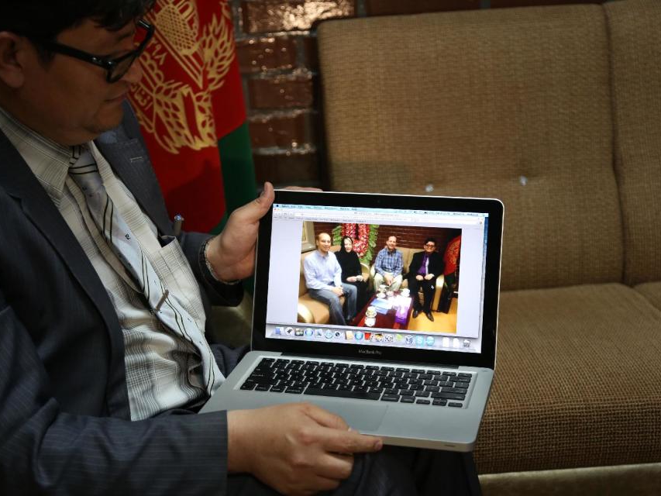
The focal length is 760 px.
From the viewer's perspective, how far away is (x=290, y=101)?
5.64 ft

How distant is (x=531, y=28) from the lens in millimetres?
1563

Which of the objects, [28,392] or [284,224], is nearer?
[28,392]

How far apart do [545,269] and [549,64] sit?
421 mm

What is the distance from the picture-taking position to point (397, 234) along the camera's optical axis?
104 centimetres

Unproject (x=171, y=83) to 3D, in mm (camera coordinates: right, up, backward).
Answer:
(-293, 304, -1394)

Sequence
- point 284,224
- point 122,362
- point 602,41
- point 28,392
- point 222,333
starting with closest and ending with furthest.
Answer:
point 28,392, point 122,362, point 284,224, point 222,333, point 602,41

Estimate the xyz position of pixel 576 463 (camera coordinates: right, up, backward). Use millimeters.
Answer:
(394, -344, -1220)

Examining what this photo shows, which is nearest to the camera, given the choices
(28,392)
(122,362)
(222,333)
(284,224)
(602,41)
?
(28,392)

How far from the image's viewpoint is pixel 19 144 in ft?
2.86

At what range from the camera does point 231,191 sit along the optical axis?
1593 millimetres

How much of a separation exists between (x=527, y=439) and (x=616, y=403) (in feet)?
0.49

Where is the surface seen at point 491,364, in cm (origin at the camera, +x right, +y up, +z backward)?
(21, -15, -101)

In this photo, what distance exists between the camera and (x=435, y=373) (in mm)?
987

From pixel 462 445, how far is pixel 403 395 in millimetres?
121

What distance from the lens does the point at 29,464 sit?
75 centimetres

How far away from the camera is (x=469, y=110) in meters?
1.56

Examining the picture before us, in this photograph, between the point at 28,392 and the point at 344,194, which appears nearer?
the point at 28,392

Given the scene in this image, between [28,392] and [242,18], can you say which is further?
[242,18]

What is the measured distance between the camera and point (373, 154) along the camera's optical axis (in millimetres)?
1565

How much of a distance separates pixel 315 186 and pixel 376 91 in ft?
1.06

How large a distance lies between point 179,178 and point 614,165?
91cm

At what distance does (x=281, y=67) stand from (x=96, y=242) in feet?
2.84
